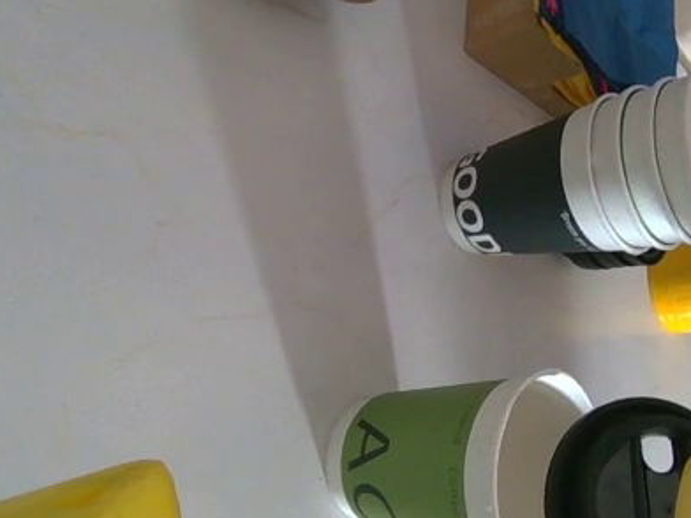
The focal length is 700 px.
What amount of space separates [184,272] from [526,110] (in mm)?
306

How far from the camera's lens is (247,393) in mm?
315

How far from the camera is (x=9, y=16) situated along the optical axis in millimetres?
265

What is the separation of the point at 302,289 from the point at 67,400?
0.117 meters

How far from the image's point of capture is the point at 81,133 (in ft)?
0.913

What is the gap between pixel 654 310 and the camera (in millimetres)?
609

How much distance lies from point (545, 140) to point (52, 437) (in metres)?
0.266

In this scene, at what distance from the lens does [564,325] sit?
0.501 metres

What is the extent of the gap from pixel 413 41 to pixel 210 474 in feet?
0.899

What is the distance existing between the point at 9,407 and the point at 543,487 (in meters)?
0.206

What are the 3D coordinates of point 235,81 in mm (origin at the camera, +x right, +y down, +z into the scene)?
(-51, -83, 329)

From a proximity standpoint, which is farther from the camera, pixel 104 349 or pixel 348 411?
pixel 348 411

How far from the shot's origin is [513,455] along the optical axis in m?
0.277

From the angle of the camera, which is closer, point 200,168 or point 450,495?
point 450,495

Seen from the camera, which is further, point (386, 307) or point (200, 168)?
point (386, 307)

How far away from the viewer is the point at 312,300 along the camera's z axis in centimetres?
34.5

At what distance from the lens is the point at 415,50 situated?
0.421 m

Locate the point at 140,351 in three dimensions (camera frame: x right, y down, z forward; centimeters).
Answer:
(-8.0, 3.6, 28.4)

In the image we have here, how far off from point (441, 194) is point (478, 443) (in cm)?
19.1

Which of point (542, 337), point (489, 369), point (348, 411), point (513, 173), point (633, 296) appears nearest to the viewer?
point (348, 411)

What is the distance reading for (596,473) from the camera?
253 millimetres

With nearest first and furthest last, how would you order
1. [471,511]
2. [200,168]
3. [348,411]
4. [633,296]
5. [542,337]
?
[471,511] < [200,168] < [348,411] < [542,337] < [633,296]

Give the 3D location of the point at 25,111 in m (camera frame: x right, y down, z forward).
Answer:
(-0.117, -0.054, 0.265)
